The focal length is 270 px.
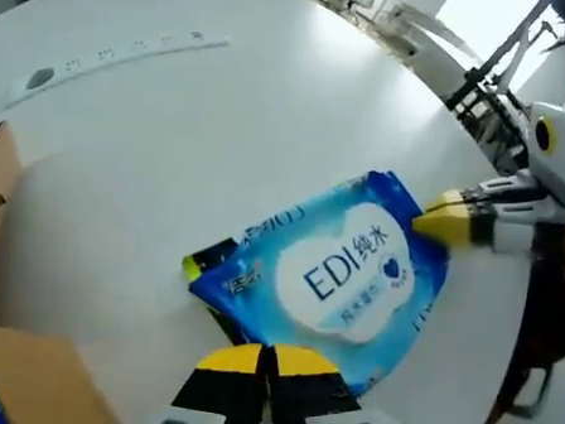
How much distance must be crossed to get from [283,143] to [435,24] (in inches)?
173.57

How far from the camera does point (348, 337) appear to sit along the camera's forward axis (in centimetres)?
12.9

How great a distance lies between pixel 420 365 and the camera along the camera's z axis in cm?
17.6

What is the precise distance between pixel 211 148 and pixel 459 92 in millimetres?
820

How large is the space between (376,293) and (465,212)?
9.5 centimetres

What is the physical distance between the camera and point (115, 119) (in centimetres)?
19.0

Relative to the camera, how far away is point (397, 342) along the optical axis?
0.464 ft

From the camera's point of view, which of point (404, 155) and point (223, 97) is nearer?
point (223, 97)

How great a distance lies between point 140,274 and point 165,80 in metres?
0.200

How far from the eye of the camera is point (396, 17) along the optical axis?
10.113 feet

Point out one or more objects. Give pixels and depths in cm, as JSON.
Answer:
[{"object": "long white power strip", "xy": [122, 59], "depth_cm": 23.0}, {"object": "round white table", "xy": [230, 129], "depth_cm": 22.6}]

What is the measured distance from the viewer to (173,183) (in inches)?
7.15

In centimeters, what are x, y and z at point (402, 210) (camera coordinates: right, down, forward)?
(9.4, -0.2, 19.4)

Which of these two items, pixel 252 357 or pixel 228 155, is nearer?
pixel 252 357

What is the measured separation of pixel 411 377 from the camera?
0.168 m

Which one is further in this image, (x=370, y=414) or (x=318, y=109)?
(x=318, y=109)

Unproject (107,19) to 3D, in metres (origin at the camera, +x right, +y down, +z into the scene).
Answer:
(-0.270, -0.311, 0.271)

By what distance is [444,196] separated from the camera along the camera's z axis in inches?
7.63
